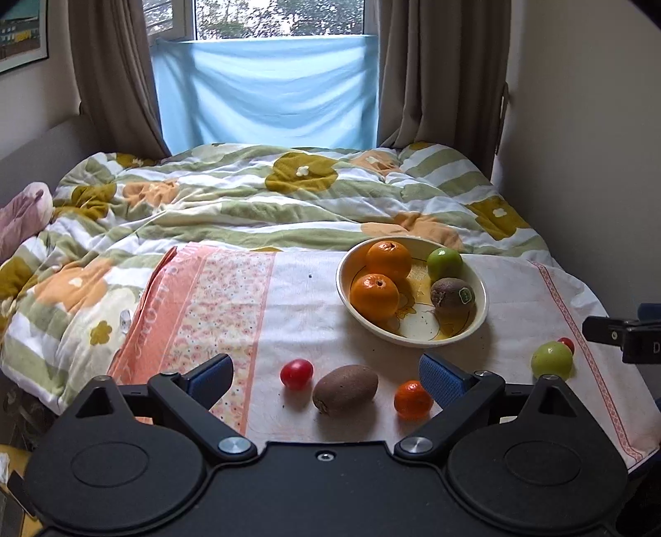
Of the surface at <329, 91> and the surface at <89, 219>, which one is farther from the camera?

The surface at <329, 91>.

Of the surface at <112, 397> and the surface at <548, 251>, which one is farther from the camera?

The surface at <548, 251>.

Of the surface at <189, 176> and the surface at <395, 215>, which one is farther from the camera?

The surface at <189, 176>.

